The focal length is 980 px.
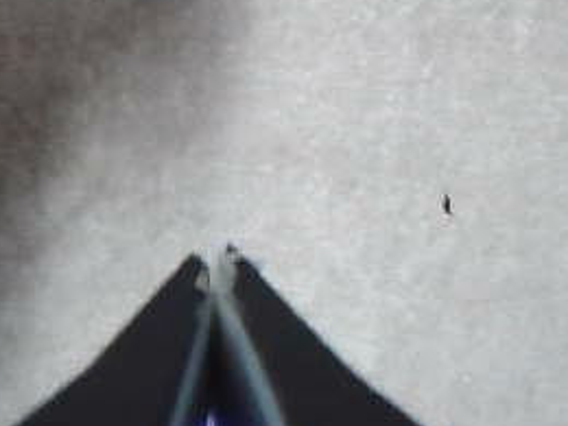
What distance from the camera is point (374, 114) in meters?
0.315

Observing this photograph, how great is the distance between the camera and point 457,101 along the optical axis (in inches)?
11.97

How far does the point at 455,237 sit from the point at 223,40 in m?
0.104

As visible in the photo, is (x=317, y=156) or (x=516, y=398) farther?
(x=317, y=156)

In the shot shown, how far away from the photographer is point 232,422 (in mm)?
110

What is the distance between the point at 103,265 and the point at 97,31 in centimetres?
8.6

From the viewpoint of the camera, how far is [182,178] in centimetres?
34.0

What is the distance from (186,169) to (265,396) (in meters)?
0.250

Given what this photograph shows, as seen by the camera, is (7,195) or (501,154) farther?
(7,195)

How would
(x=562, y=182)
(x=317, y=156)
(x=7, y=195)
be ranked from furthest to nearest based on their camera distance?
(x=7, y=195), (x=317, y=156), (x=562, y=182)

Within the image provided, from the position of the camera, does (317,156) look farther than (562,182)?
Yes

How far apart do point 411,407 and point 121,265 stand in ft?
0.362

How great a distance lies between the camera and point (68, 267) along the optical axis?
14.00 inches

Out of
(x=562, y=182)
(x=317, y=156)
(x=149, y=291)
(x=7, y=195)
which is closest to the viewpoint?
(x=562, y=182)

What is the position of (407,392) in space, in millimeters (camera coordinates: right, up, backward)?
(37, -53, -307)

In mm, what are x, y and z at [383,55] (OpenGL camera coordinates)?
(32, 50, -314)

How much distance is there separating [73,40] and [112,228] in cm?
7.3

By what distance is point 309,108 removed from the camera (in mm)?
323

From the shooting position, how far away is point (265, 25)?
331 millimetres

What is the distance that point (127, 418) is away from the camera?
0.289 ft

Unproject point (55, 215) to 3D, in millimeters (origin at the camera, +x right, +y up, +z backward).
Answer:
(-84, -1, -359)

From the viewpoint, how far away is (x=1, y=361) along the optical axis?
365 millimetres
